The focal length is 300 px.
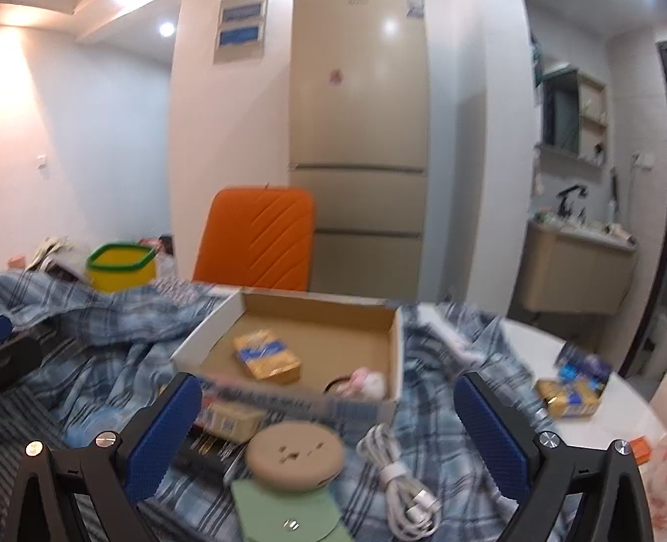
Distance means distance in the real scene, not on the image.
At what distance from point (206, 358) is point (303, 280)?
360 millimetres

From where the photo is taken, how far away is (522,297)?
129.2 centimetres

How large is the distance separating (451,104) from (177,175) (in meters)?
1.662

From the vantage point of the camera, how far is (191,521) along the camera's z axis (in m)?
0.149

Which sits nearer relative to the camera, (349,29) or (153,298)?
(153,298)

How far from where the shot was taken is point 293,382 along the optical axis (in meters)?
0.324

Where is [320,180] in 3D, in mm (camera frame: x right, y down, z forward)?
(-47, -335, 1090)

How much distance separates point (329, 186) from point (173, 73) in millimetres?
1411

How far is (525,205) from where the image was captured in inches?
42.75

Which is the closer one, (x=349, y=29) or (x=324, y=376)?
(x=324, y=376)

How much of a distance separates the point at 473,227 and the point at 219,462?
1.275m

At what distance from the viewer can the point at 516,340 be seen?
0.410 metres

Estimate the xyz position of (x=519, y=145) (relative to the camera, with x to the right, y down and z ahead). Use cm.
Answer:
(77.5, -53.1, 101.1)

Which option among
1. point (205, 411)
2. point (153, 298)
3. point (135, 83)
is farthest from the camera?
point (135, 83)

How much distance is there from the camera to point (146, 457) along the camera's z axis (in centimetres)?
5.9

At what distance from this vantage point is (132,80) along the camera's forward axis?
2.199 meters

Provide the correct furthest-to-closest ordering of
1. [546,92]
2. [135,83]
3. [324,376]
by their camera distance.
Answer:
[135,83]
[546,92]
[324,376]

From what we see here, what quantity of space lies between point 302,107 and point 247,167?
702mm

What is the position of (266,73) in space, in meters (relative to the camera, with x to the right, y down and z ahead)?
(-0.363, -1.107, 1.404)

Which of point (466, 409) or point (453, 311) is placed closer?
point (466, 409)

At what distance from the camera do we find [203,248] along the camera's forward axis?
32.05 inches

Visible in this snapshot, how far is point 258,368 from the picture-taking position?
313 mm

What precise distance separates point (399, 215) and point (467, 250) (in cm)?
41.8
